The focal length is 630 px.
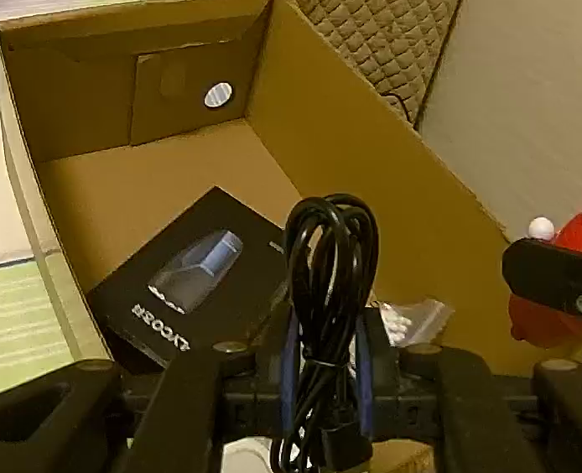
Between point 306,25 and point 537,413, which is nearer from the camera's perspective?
point 537,413

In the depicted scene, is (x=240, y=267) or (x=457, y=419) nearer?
(x=457, y=419)

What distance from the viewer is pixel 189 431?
78mm

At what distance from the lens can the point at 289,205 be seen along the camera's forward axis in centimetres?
48.7

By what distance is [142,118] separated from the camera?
1.532 ft

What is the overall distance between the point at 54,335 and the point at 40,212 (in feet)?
0.400

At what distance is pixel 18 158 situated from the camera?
311 mm

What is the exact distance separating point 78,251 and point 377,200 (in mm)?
206

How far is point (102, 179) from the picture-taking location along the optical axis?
1.491 ft

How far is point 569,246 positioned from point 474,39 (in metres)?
0.842

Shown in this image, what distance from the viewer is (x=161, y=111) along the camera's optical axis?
18.61 inches

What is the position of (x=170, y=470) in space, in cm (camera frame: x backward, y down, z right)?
(-6.9, 2.8, -1.4)

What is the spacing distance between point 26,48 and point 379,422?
0.355 meters

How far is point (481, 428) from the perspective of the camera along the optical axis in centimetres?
7.7

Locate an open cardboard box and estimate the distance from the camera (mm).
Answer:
[148,57], 422 mm

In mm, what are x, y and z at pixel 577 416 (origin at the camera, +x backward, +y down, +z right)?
(-76, 25, 38)

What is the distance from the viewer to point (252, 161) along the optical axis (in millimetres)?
508

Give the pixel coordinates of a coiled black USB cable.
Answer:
[329,309]

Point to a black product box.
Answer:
(189, 283)

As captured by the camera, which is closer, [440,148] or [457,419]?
[457,419]
